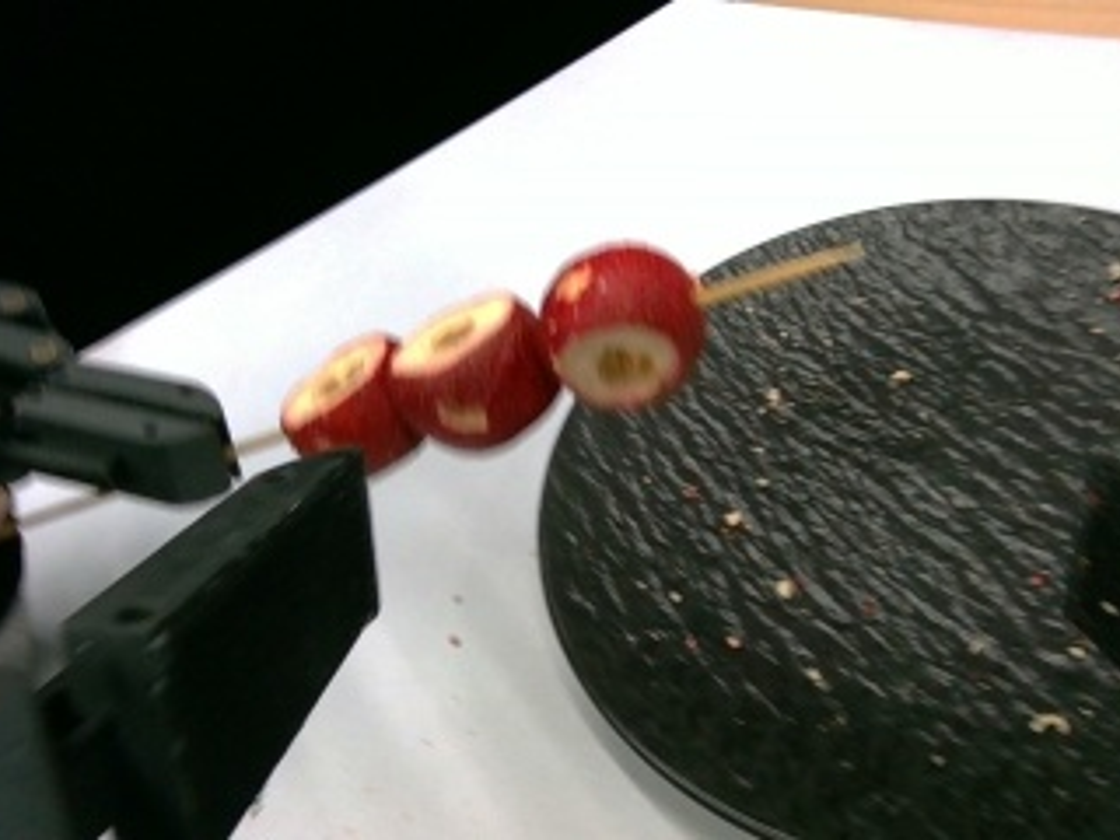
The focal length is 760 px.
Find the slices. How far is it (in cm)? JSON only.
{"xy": [614, 323], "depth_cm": 13.4}
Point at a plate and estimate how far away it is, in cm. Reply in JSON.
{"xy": [995, 456], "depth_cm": 20.0}
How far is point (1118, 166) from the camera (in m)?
0.278
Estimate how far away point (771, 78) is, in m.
0.421
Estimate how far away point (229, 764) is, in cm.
6.4
